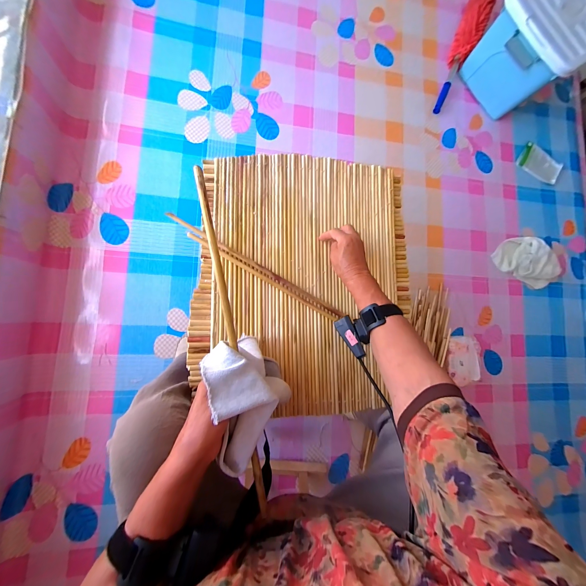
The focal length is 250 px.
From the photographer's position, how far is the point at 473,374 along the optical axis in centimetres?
73.0

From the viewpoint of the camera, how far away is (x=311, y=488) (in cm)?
66.4

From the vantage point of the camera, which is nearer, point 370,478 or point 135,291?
point 370,478

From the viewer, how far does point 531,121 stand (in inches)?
37.54

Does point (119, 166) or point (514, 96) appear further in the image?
point (514, 96)

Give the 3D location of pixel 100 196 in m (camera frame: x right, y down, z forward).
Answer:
(-0.525, -0.262, 0.692)

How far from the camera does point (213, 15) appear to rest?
762mm

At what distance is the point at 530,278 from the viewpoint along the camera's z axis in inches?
34.38

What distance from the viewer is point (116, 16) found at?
0.705 meters

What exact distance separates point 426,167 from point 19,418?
53.06 inches

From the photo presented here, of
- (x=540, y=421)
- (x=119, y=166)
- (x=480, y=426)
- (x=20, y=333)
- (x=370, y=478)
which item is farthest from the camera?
(x=540, y=421)

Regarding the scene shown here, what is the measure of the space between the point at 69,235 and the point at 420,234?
1041mm

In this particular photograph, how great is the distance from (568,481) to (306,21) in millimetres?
1692

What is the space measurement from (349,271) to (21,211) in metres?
0.732

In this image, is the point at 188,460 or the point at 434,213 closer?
the point at 188,460

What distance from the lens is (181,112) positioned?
73.8 cm

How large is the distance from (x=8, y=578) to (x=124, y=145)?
3.426 feet

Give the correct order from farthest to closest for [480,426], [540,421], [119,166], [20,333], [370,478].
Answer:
[540,421] → [119,166] → [20,333] → [370,478] → [480,426]

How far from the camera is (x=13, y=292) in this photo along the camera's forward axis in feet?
1.878

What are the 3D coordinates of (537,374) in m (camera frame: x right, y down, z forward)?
(0.806, 0.269, 0.836)

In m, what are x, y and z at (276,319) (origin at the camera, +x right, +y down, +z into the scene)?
(-0.031, 0.049, 0.480)

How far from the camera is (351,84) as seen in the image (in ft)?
2.787

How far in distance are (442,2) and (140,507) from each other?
5.231ft
